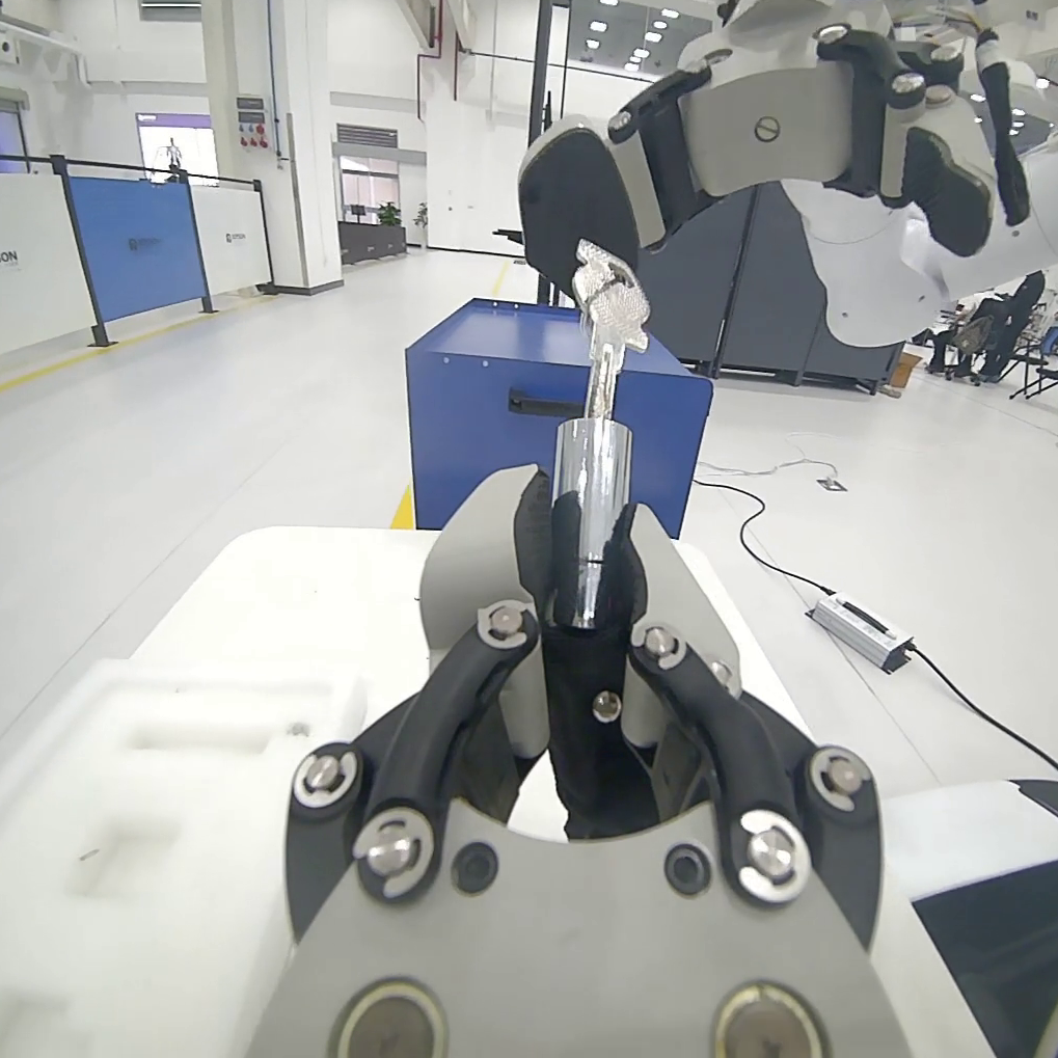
**Question:** is the shiny cylindrical lock @ [591, 477] over 0.033 metres wide
Write 1 for yes and 0 for no.
**Answer:** 0

**Question:** If I'm looking through this camera, how far away is the shiny cylindrical lock @ [591, 477]? No need to be exact.
**Answer:** The depth is 0.12 metres.

**Question:** How long is the shiny cylindrical lock @ [591, 477], as best you can tell? No need to be exact.
**Answer:** Maybe 0.05 metres.

